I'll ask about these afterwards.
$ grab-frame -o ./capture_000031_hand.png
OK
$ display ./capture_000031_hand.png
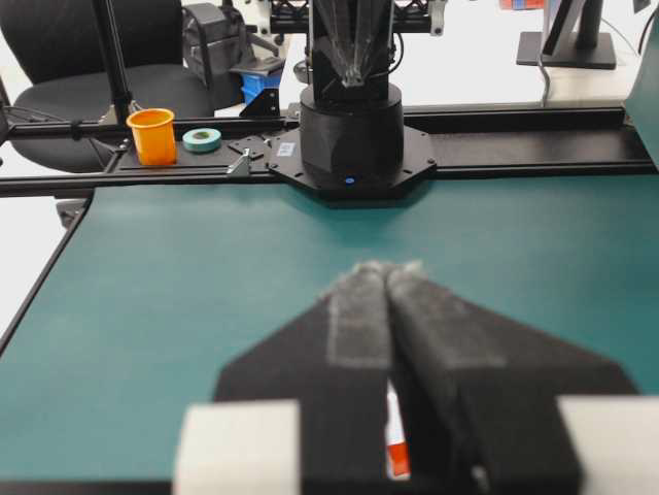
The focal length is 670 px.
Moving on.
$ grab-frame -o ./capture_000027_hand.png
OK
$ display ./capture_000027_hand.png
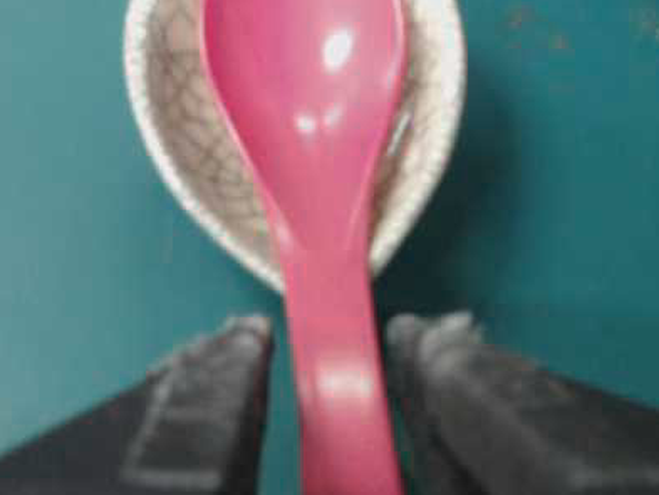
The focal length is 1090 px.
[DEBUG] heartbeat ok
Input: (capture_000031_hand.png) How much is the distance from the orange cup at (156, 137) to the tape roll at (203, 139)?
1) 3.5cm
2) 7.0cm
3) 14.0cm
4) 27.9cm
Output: 2) 7.0cm
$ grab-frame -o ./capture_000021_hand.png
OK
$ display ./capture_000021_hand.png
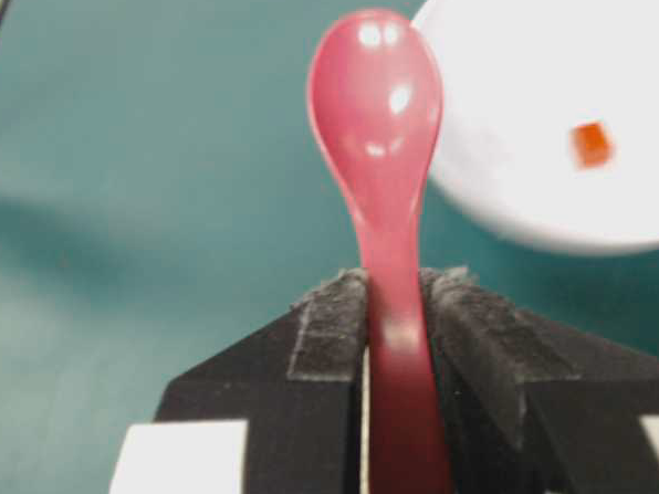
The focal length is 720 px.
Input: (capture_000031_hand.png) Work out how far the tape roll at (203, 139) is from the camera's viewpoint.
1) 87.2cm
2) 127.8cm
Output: 1) 87.2cm
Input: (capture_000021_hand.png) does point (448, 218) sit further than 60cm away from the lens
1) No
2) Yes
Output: 1) No
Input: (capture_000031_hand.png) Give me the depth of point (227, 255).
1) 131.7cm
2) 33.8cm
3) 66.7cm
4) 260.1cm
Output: 3) 66.7cm
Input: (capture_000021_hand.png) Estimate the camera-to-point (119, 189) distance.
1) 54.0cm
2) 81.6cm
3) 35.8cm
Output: 3) 35.8cm
